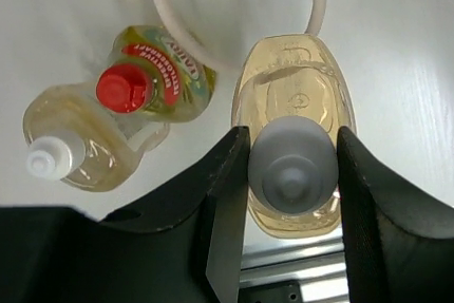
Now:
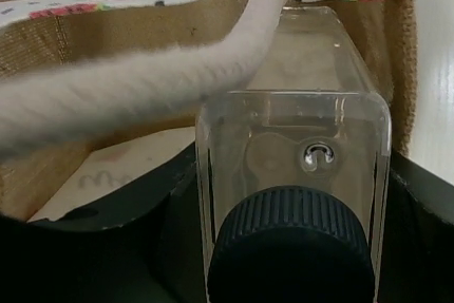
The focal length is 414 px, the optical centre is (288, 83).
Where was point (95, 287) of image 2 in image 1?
on the gripper
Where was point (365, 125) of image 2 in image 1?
moved
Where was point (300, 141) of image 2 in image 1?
out of view
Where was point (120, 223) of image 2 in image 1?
on the gripper
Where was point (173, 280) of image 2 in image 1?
on the gripper
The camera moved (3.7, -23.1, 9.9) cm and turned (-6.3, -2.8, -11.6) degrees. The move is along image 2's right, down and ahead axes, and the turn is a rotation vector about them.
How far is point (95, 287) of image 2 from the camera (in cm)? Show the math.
In image 1: it moves with the camera, so can't triangulate
Estimated depth ≈ 5.2 cm
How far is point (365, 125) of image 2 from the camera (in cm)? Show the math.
In image 1: it moved, so can't triangulate
Estimated depth ≈ 9.9 cm
